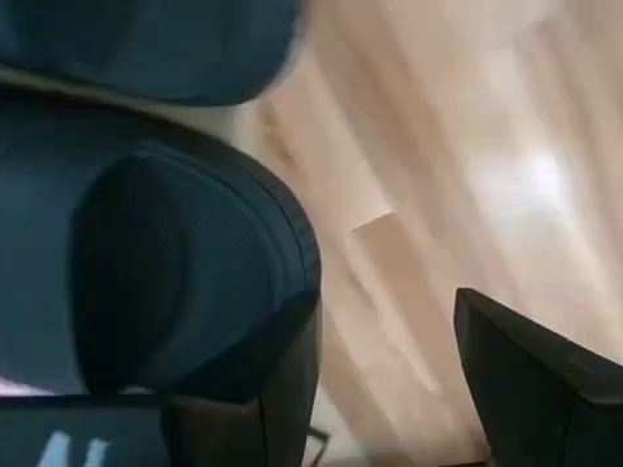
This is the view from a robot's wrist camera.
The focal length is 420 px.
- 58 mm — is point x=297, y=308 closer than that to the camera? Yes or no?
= No.
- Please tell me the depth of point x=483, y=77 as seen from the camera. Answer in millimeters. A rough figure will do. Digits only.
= 224
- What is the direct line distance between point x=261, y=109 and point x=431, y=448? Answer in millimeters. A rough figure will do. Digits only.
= 293
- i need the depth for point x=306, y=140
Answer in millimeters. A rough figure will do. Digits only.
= 286
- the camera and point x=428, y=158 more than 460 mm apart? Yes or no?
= No.
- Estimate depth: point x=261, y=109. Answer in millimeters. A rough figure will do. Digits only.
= 294
